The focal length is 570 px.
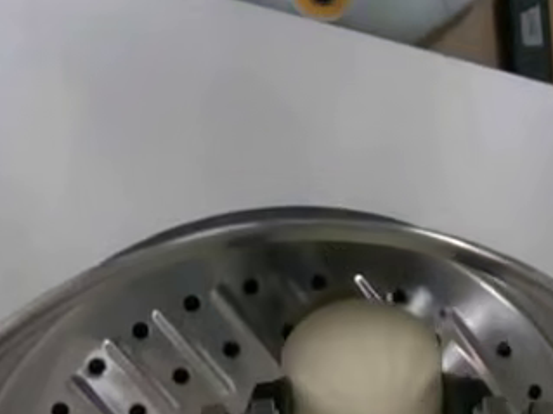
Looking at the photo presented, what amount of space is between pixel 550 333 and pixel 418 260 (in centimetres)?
6.5

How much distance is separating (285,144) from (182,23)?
99 millimetres

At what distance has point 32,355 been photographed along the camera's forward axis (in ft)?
0.736

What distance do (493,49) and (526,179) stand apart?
84.5 cm

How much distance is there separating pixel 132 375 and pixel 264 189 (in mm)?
178

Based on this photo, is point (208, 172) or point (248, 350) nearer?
point (248, 350)

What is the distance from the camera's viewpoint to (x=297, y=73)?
0.386m

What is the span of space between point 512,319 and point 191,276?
0.450 feet

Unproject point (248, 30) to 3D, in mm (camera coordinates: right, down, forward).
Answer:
(-16, -113, 384)

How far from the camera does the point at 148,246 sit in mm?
163

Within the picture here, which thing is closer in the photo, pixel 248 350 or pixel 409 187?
pixel 248 350

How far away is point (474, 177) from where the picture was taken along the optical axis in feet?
1.276

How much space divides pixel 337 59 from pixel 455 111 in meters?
0.089

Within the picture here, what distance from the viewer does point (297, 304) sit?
23.5cm

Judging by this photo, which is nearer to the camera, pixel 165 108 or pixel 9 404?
pixel 9 404

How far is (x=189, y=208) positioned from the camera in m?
0.382

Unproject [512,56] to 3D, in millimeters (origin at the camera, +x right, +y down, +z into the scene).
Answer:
(470, -300, 1117)

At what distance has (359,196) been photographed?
385mm

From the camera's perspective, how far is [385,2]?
2.898ft

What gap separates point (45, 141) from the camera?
1.242ft

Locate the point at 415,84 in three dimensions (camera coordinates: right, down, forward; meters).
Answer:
(0.096, -0.084, 0.391)
